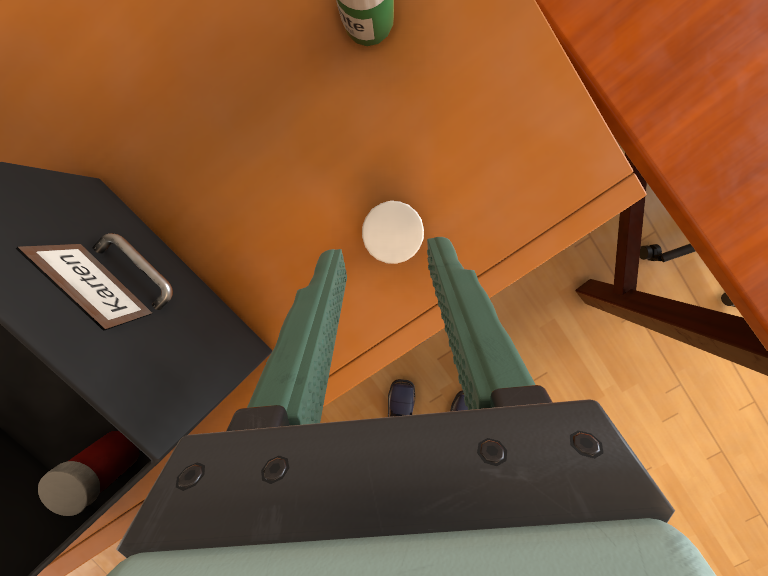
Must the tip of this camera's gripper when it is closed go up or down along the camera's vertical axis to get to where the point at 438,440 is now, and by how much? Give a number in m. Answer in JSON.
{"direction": "down", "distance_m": 0.042}

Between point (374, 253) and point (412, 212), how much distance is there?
0.034 meters

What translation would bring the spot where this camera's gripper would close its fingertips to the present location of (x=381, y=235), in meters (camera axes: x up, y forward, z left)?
(0.017, 0.033, 0.003)

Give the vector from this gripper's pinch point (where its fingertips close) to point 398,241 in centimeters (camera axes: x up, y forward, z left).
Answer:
(1.3, 3.3, -0.8)

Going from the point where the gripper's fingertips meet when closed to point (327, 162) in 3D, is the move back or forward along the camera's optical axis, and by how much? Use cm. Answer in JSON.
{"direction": "forward", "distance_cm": 7.6}

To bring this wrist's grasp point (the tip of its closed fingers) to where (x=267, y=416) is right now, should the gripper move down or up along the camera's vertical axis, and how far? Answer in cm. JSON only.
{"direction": "down", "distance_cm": 4.5}

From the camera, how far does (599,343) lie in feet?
4.023

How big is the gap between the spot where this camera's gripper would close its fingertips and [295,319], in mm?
68

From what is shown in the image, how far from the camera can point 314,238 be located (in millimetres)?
253

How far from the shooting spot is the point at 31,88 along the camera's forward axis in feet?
0.797

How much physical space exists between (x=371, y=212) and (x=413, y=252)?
0.116ft

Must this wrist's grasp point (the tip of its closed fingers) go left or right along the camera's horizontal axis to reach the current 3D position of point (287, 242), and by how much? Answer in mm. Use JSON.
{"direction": "left", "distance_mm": 77}

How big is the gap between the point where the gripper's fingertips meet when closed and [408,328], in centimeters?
10.8

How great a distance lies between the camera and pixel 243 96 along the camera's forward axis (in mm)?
237

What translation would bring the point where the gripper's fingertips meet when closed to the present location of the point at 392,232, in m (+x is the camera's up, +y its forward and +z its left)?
(0.019, 0.033, -0.004)

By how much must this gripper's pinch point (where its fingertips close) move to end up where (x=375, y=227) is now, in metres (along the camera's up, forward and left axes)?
(0.022, 0.032, 0.006)

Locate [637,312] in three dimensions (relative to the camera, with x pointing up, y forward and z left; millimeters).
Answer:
(-66, 881, -686)

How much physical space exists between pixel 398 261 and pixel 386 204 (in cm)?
3.5

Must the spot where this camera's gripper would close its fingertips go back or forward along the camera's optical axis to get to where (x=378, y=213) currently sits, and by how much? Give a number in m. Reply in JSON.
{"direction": "forward", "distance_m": 0.031}

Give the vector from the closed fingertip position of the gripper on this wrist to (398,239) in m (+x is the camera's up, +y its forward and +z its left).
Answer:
(0.015, 0.033, -0.008)
